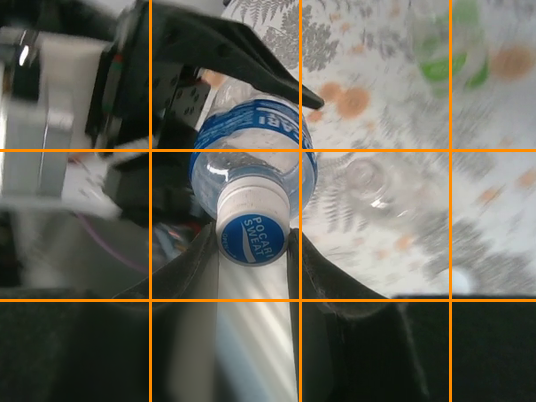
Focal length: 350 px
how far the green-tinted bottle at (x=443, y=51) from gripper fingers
0.289 m
